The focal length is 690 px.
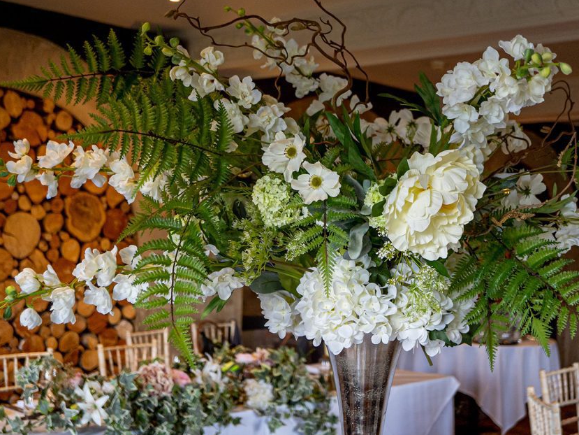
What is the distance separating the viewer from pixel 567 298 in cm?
78

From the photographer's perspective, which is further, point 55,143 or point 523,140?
point 523,140

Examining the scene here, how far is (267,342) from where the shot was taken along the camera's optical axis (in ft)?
22.8

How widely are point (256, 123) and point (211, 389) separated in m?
1.63

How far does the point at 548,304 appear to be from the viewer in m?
0.78

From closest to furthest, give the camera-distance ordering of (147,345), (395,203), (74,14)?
(395,203) → (147,345) → (74,14)

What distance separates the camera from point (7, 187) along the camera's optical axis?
4642 millimetres

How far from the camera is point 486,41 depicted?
4.59m

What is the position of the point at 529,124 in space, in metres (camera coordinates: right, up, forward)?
(2.95, 1.14, 8.42)

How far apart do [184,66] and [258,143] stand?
0.14 metres

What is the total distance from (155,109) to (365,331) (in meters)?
0.37

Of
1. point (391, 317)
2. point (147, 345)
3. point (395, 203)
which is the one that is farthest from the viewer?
point (147, 345)

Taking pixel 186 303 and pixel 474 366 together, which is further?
pixel 474 366

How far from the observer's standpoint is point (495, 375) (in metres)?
5.05

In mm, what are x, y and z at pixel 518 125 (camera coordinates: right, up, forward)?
(337, 135, 1007)

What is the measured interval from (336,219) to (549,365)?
583 centimetres

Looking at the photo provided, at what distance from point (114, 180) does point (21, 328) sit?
13.7 ft

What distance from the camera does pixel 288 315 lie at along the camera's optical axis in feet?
3.16

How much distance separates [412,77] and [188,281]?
21.8ft

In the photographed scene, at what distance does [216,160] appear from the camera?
2.68ft

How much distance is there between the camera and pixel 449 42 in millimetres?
4629

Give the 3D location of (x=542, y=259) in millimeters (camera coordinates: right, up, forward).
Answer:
(290, -48, 785)

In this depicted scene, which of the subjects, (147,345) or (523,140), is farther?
(147,345)
